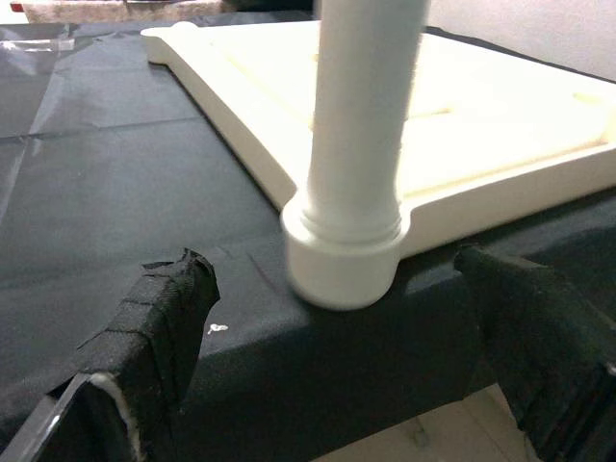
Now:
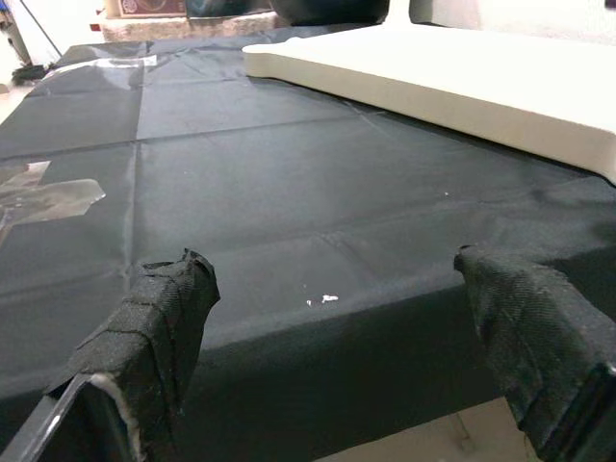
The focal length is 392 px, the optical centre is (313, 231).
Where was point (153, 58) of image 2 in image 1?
[71, 41]
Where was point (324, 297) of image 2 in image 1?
[212, 327]
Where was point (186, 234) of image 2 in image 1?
[58, 251]
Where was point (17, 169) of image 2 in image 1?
out of view
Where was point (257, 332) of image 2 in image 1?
hidden
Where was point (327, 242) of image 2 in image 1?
[228, 256]
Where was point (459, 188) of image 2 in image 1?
hidden
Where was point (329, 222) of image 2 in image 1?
[235, 232]
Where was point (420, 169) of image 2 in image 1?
hidden
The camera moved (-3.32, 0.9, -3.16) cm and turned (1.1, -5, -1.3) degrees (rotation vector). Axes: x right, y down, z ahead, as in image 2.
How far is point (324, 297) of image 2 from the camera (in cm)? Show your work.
Same point in image 1: (212, 327)
Lens distortion: small
With the camera's turn undone = (212, 327) rotated by (-1.1, 5, 1.3) degrees = (245, 331)
Disparity in x = 245 - 324 = -79 px
Pixels from centre = 245 - 313 = -68 px
Depth = (focal length * move right - pixels from centre * move ahead) / disparity = (392 * (-3.32) - (-68) * (-3.16)) / (-79) = (-1301.44 - 214.88) / (-79) = -1516.32 / (-79) = 19.2 cm
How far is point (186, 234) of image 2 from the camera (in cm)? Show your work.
Same point in image 1: (58, 251)
Lens distortion: small
With the camera's turn undone = (58, 251) rotated by (-1.1, 5, 1.3) degrees = (104, 252)
Disparity in x = 104 - 186 = -82 px
Pixels from centre = 104 - 313 = -209 px
Depth = (focal length * move right - pixels from centre * move ahead) / disparity = (392 * (-3.32) - (-209) * (-3.16)) / (-82) = (-1301.44 - 660.44) / (-82) = -1961.88 / (-82) = 23.9 cm
